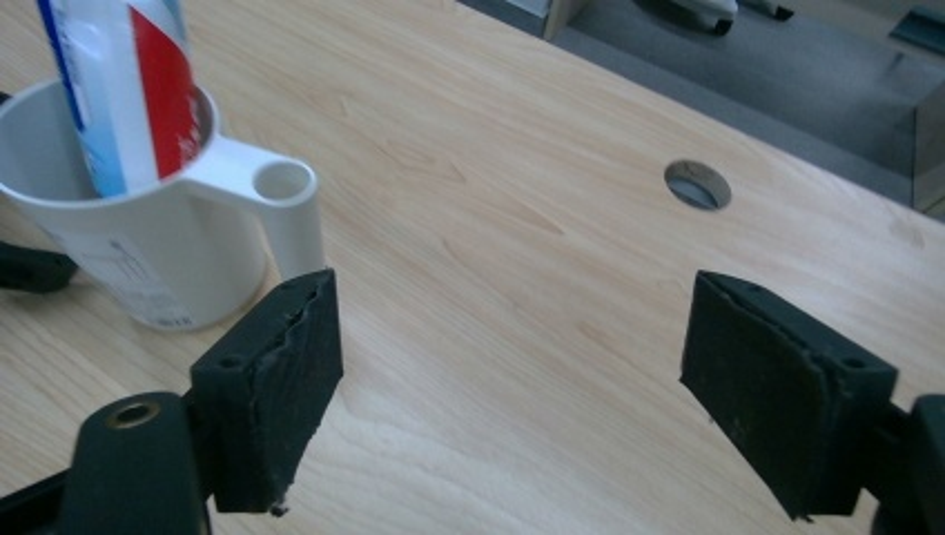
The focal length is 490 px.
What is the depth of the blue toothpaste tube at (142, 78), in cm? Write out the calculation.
True size ≈ 4.2 cm
Opposite edges: (70, 101), (187, 65)
Size in pixels = √((187 - 70)² + (101 - 65)²) = 122 px
Depth = focal length · true size / size in pixels = 490 · 4.2 / 122 = 16.9 cm
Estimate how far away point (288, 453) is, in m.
0.07
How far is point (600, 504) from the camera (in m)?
0.22
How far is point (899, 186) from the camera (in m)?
1.35
